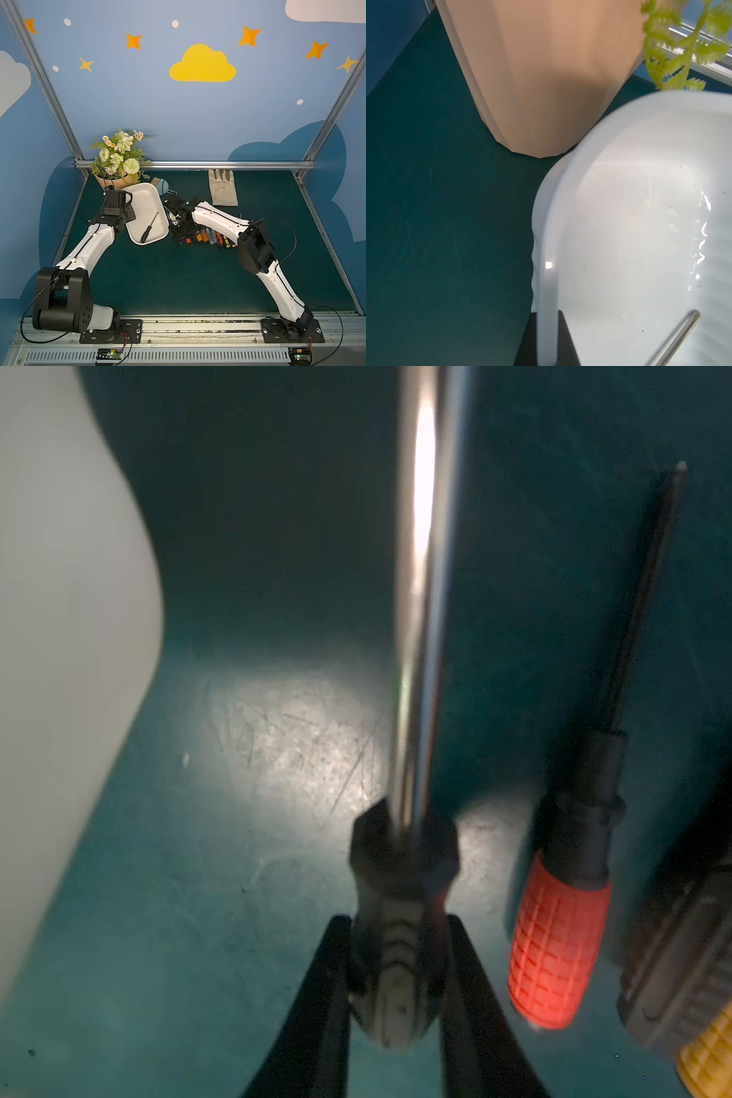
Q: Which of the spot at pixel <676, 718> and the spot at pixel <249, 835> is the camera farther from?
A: The spot at pixel <249, 835> sits farther back.
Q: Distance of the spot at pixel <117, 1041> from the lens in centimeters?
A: Roughly 17.9 centimeters.
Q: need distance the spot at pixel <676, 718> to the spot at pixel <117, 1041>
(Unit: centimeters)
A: It's about 23.2 centimeters.
